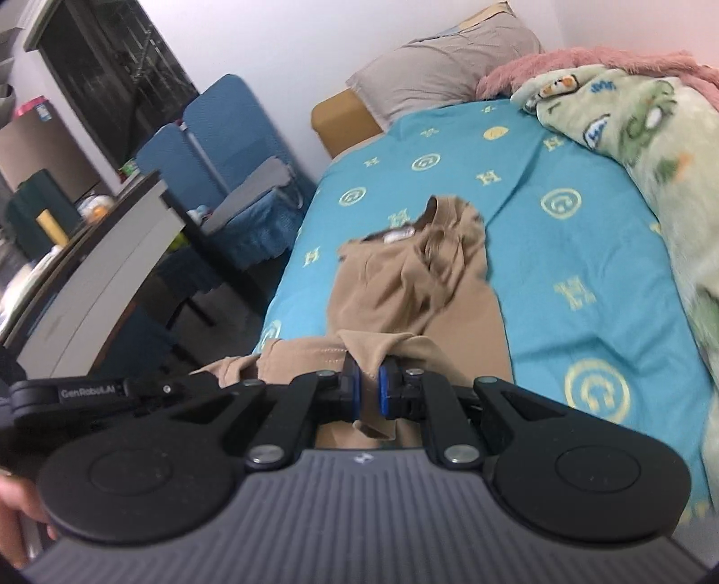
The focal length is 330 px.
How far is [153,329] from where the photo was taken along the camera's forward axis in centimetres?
114.2

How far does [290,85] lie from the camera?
1.196 metres

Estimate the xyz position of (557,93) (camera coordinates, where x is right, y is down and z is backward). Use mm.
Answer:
(437, -423, -581)

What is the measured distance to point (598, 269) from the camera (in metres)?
0.364

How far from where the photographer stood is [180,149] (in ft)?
4.437

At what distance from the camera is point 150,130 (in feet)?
4.689

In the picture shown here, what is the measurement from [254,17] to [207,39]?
24.1cm

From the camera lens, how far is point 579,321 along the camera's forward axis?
0.325m

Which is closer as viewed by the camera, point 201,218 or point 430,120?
point 430,120

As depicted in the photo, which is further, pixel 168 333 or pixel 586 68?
pixel 168 333

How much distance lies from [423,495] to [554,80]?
0.831 m

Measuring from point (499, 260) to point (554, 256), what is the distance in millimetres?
81

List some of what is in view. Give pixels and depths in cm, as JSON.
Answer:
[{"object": "grey pillow", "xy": [450, 77], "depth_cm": 92.1}, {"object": "table", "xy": [90, 279], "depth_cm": 55.0}]

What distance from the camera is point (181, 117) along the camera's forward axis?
1.370 metres

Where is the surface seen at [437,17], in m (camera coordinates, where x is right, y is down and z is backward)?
(0.270, -0.981, -0.942)

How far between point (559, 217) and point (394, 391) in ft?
1.620

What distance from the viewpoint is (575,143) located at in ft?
1.788

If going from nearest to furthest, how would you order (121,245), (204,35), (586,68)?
(586,68) → (121,245) → (204,35)
